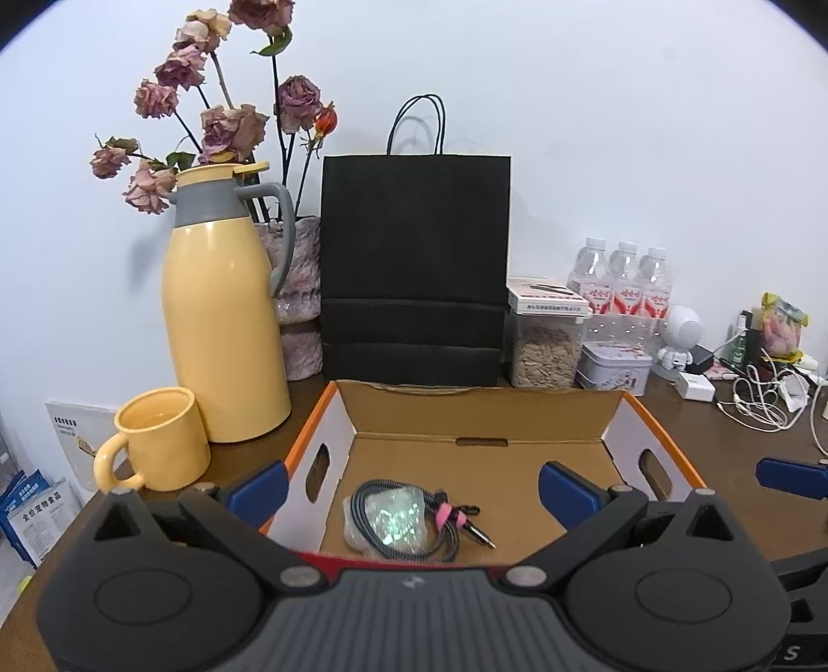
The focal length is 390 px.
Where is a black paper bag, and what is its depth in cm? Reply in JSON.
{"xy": [414, 269], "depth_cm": 50.0}
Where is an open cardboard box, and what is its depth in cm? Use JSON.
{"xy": [482, 414], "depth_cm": 41.3}
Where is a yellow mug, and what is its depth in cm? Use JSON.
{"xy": [156, 445], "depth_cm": 30.4}
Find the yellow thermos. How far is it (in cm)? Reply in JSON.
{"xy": [223, 321], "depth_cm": 36.5}
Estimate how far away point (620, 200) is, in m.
0.54
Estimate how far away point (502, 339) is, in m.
0.52
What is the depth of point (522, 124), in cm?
50.1
